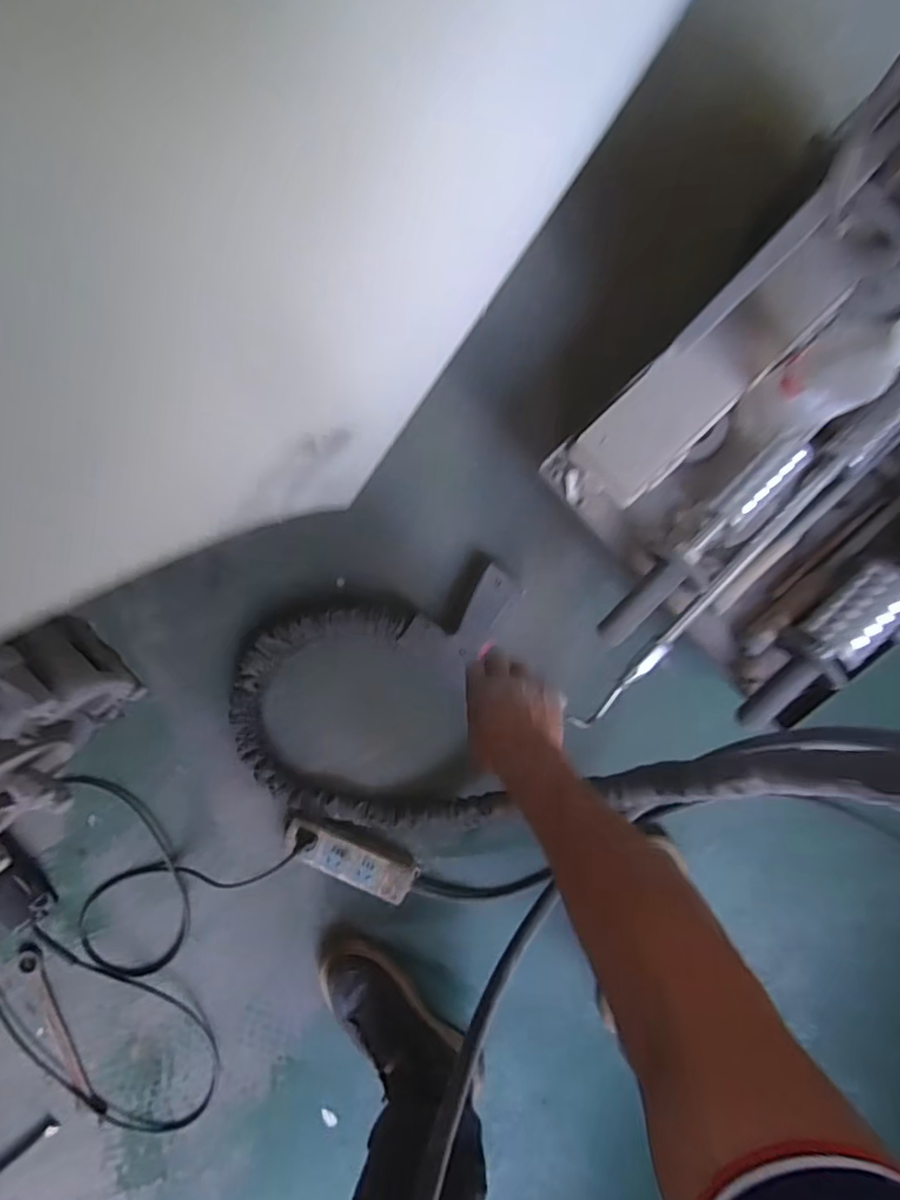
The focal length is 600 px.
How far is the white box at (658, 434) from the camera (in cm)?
64.3
